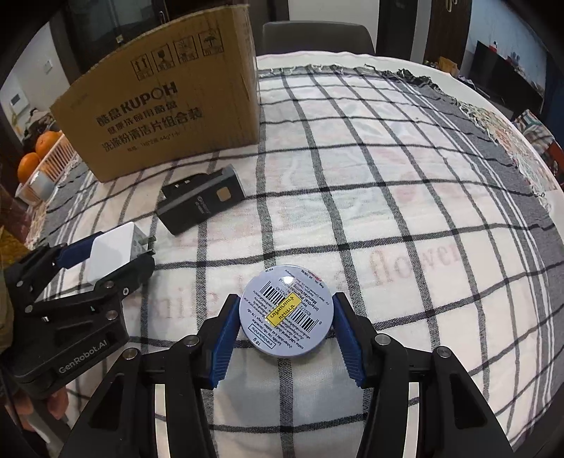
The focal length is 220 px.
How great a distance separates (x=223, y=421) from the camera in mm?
98

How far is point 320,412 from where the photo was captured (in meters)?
0.100

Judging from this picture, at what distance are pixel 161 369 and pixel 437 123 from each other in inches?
15.80

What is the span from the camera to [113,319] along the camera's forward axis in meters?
0.075

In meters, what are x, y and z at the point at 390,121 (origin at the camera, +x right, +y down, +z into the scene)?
(0.137, -0.160, 0.229)

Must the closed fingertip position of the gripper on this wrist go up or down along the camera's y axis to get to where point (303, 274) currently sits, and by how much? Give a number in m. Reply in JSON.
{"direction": "up", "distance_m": 0.020}

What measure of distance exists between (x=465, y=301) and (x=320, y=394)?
0.419 ft

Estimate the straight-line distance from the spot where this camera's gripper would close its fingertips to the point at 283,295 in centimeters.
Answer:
2.2

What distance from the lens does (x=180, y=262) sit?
15.4 cm

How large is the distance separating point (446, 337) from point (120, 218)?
0.313 metres

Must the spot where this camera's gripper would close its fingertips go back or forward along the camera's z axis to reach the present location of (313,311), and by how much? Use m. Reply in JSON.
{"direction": "back", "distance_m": 0.024}

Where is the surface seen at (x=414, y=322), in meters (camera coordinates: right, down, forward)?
(0.087, 0.053, 0.121)

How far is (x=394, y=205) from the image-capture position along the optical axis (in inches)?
6.49

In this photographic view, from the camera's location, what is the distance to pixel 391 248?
147 millimetres

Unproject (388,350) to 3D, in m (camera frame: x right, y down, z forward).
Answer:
(0.039, 0.041, 0.069)

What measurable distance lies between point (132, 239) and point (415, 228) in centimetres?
21.9

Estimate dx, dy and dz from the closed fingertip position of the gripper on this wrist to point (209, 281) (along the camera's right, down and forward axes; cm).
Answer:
(-5.4, -0.9, 1.6)

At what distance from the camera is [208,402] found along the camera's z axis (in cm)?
10.5

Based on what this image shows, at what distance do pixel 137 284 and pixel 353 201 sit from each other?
0.173m

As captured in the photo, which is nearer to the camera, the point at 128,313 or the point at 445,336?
the point at 445,336

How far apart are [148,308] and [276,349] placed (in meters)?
0.107

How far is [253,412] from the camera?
10.2 cm

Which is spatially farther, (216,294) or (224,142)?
(224,142)

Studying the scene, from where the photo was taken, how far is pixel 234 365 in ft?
0.385

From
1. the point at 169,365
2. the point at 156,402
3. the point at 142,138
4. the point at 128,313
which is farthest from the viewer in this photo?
the point at 142,138

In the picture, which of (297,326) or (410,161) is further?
(410,161)

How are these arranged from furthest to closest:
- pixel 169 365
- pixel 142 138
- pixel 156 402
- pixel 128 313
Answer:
1. pixel 142 138
2. pixel 128 313
3. pixel 156 402
4. pixel 169 365
